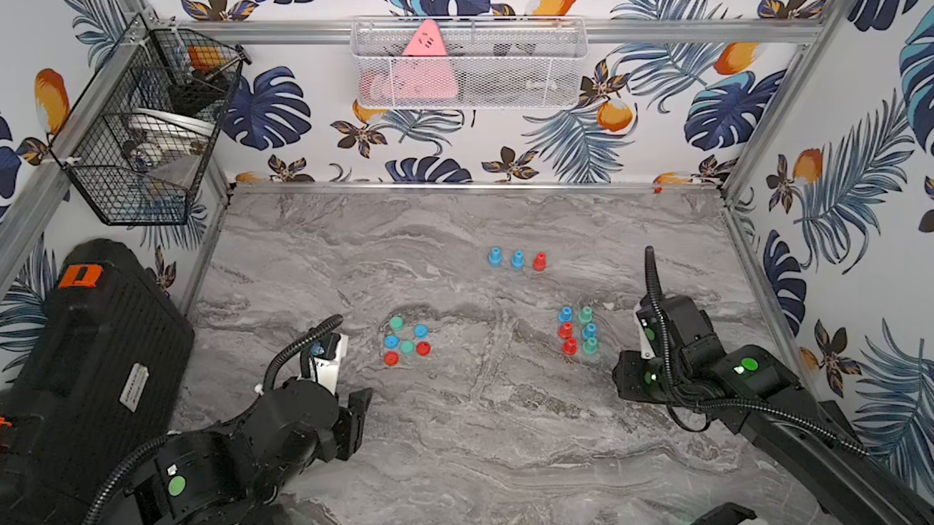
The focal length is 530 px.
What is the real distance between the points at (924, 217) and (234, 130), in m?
1.23
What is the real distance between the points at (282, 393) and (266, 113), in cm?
79.6
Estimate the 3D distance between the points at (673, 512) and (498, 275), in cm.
50.4
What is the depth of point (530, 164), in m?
1.24
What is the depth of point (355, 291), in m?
1.06
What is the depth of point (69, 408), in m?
0.68
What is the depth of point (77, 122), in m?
0.77
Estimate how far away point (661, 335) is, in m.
0.62
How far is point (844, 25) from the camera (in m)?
0.92
